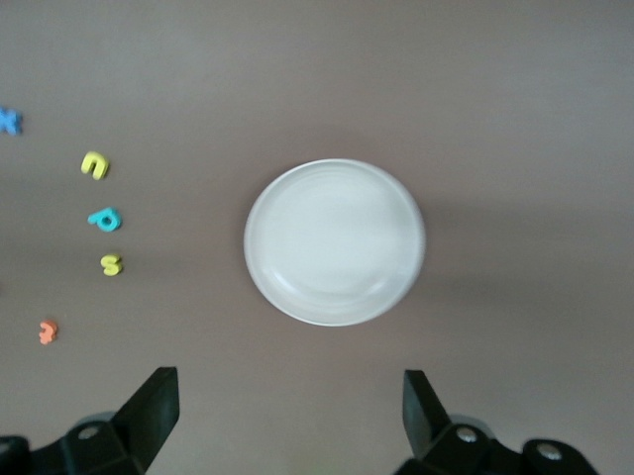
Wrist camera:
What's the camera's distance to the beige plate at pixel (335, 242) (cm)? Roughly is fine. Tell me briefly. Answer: The beige plate at pixel (335, 242) lies at roughly 45 centimetres from the camera.
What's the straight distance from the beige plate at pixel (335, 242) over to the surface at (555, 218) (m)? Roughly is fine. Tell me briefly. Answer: The distance from the beige plate at pixel (335, 242) to the surface at (555, 218) is 0.26 metres.
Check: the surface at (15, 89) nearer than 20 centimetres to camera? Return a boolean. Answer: false
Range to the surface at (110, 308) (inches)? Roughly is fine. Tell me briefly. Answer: From where the picture was taken, the surface at (110, 308) is about 19 inches away.
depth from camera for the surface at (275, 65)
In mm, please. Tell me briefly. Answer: The z-distance from the camera to the surface at (275, 65) is 402 millimetres.
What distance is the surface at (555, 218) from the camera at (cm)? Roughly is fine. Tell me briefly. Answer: From the lens, the surface at (555, 218) is about 45 centimetres away.
